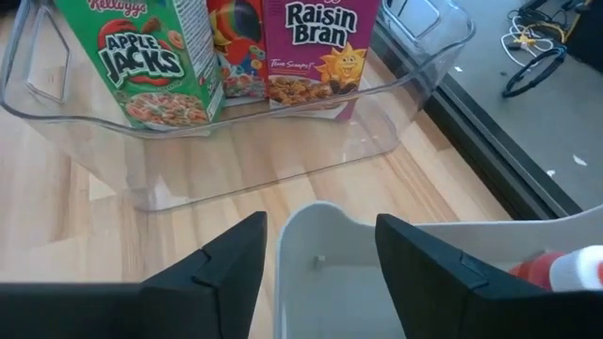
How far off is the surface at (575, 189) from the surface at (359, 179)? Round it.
roughly 148 centimetres
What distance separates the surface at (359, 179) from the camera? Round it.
24 centimetres from the camera.
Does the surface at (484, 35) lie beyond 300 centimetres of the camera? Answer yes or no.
no
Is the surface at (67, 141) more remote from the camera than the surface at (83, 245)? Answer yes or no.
no
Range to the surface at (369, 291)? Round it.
Approximately 19 centimetres.
